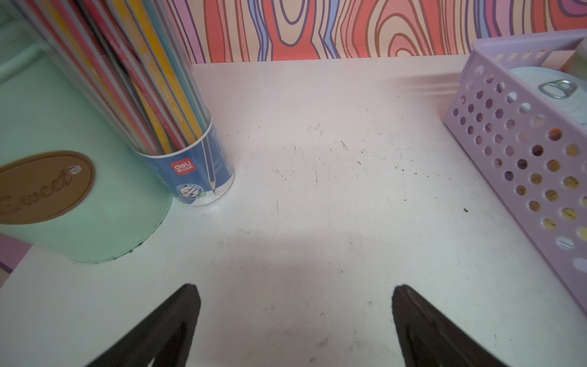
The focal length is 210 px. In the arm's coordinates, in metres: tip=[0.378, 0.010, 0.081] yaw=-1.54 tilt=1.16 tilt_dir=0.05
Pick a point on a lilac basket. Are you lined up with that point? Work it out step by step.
Lilac basket: pixel (522, 142)
Spot straight below the gripper: (299, 319)
Gap right in the picture ≈ 0.185 m
Gap up in the picture ≈ 0.105 m
Picture right, in the arm's axes = (cos(yaw), sin(yaw)) = (cos(-1.54), sin(-1.54)) = (0.031, -1.000)
Picture up, in the arm's axes = (-sin(yaw), cos(yaw)) = (1.000, 0.031)
Move = gap right × picture right + gap up × picture up = 0.185 × (0.031, -1.000) + 0.105 × (1.000, 0.031) = (0.111, -0.182) m
Target = tip + move = (0.378, 0.010) + (0.111, -0.182) = (0.489, -0.172) m
Length of the move = √(0.111² + (-0.182)²) = 0.213 m
Lined up (within 0.02 m)? 0.213 ≥ 0.02, so no
